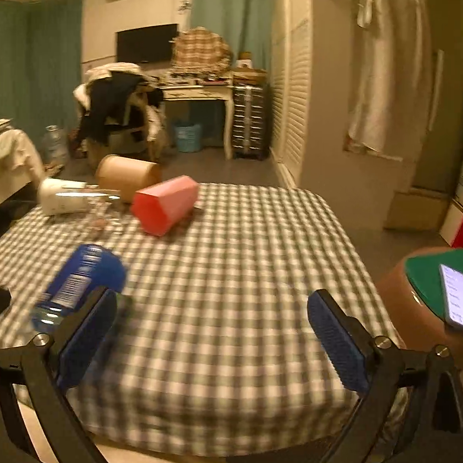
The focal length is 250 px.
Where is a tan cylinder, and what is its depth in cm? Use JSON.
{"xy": [128, 177], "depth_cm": 36.4}
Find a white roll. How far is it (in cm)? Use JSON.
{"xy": [60, 200], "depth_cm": 35.5}
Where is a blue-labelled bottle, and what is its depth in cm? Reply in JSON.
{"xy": [78, 279], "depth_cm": 17.2}
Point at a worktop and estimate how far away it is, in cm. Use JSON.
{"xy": [233, 291], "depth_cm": 24.3}
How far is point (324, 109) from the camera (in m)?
0.938
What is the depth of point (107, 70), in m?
1.273
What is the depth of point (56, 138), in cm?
215.1
